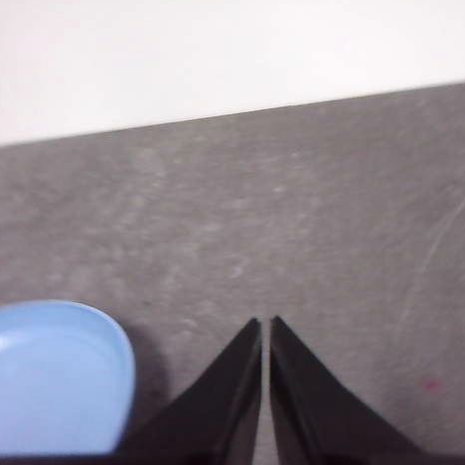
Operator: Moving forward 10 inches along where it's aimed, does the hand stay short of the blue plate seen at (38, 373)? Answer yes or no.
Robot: No.
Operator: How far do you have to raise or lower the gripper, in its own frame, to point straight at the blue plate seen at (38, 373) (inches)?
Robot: 4.9 inches down.
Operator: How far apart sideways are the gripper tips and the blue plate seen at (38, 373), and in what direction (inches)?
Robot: 5.8 inches to the left.
